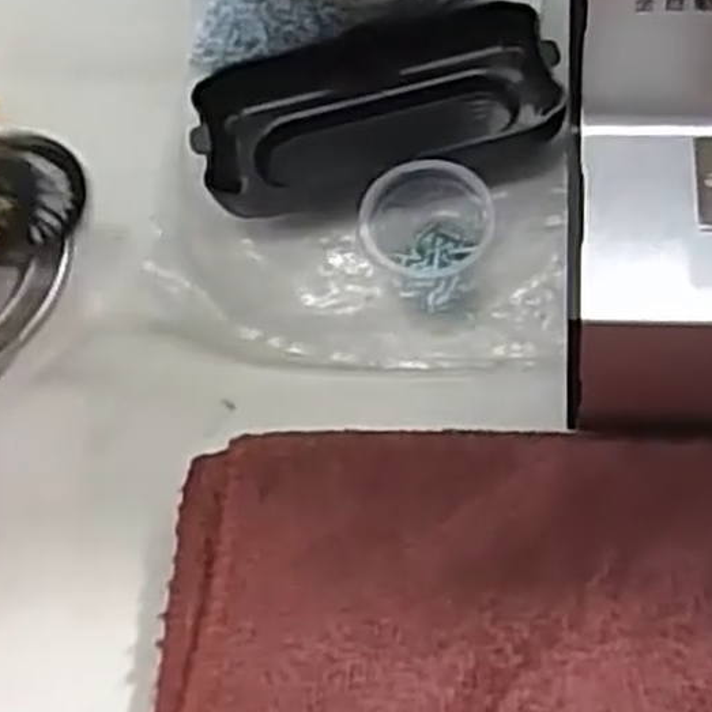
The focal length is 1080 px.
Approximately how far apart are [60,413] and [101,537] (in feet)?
0.135

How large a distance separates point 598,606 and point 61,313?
7.13 inches

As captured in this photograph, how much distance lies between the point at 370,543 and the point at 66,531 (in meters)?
0.089

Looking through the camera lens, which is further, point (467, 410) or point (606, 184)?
point (467, 410)

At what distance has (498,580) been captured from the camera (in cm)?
29.0

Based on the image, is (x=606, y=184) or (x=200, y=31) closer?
(x=606, y=184)

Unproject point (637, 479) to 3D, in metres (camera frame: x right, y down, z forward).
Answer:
(0.077, 0.034, 0.289)

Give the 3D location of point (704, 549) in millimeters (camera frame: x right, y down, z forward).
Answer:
(93, 51, 282)

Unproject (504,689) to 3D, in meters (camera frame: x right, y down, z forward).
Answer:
(0.039, 0.084, 0.282)

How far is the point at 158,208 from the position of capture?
336 millimetres

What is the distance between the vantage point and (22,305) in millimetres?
335

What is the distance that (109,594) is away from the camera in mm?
316

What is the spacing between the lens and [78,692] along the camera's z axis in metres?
0.308

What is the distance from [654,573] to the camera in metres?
0.284

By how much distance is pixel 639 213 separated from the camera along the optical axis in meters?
0.242

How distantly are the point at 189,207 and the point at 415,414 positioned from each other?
9.6cm

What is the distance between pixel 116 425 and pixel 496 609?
0.408ft

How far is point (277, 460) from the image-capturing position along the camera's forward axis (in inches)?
12.16

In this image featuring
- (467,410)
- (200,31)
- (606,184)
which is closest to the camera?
(606,184)

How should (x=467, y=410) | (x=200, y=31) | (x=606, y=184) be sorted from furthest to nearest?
(x=200, y=31)
(x=467, y=410)
(x=606, y=184)

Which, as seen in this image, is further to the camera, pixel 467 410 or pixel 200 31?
pixel 200 31

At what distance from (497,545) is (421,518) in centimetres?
2.2

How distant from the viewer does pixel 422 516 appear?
0.297 meters
